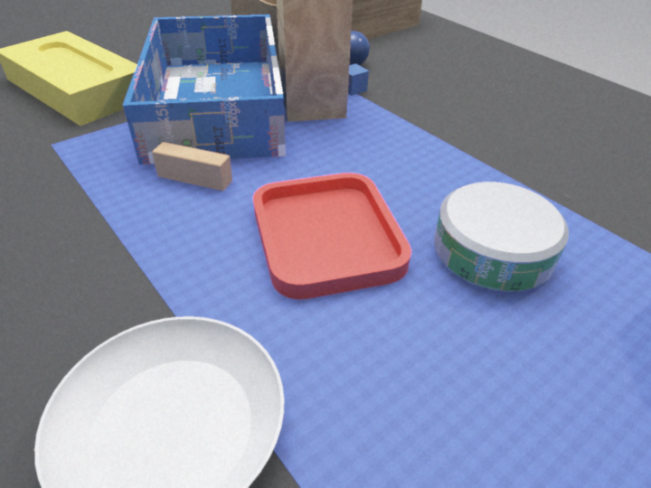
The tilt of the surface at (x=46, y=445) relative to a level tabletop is 59°.
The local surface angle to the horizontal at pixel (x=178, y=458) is 0°.
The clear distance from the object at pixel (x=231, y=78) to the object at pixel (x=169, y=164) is 0.7 centimetres.
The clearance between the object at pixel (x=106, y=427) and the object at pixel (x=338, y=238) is 4.9 centimetres.
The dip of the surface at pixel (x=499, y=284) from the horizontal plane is 90°.
